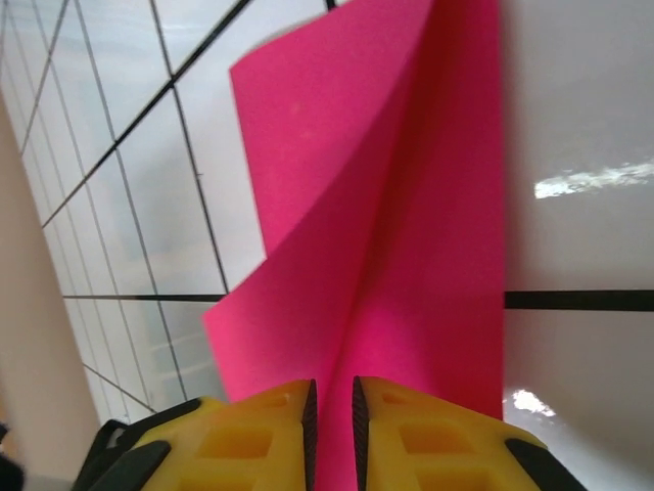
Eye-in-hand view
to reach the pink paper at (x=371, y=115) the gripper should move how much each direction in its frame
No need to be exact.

Shift 0 inches to the right, 2 inches up and 2 inches forward.

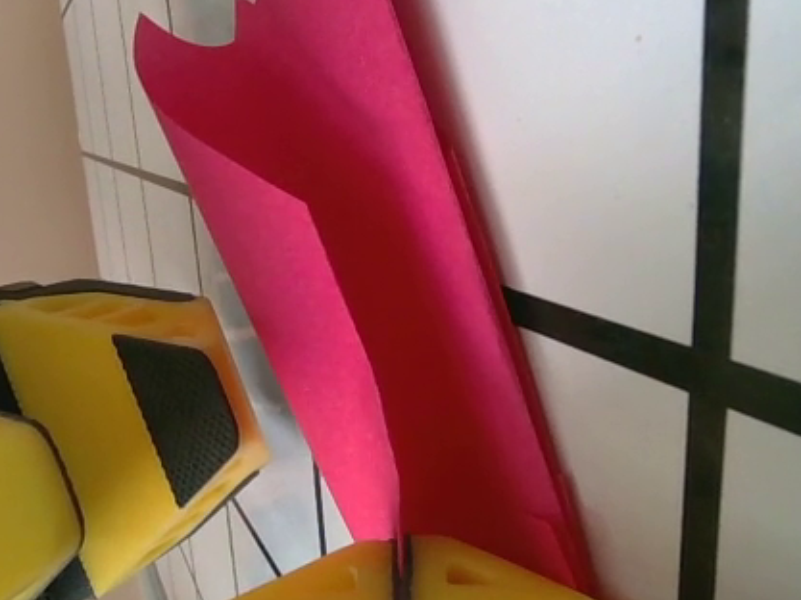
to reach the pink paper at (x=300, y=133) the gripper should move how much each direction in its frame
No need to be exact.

Shift 1 inch to the left, 2 inches up and 2 inches forward.

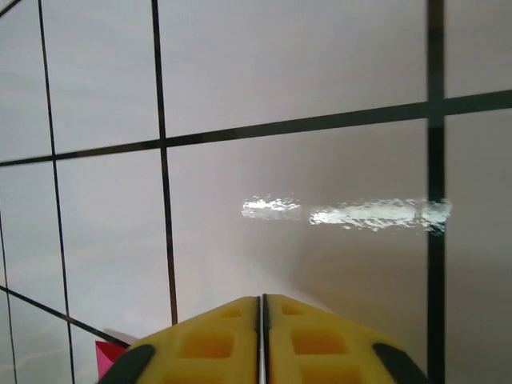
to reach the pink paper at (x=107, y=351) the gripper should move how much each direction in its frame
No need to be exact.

Shift 3 inches to the left, 3 inches down and 2 inches forward.

